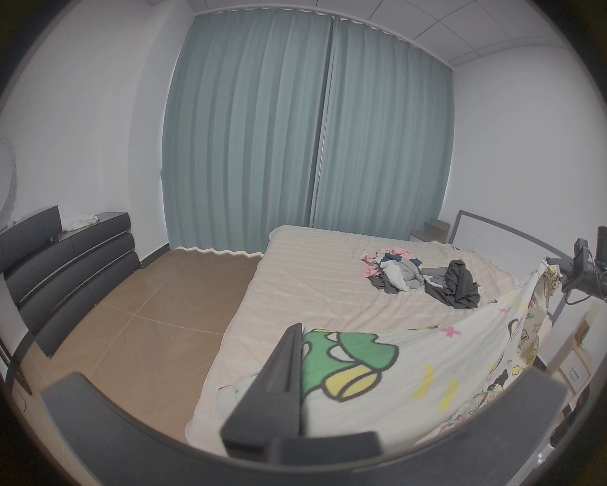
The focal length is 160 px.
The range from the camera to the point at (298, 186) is 1.5 metres.
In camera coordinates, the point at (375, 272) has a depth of 0.8 metres.
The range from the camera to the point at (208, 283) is 1.2 metres.
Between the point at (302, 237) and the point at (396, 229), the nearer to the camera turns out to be the point at (302, 237).
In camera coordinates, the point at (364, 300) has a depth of 0.6 metres.
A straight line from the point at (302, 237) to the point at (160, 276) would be 1.3 metres long.
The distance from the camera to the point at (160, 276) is 1.2 metres.
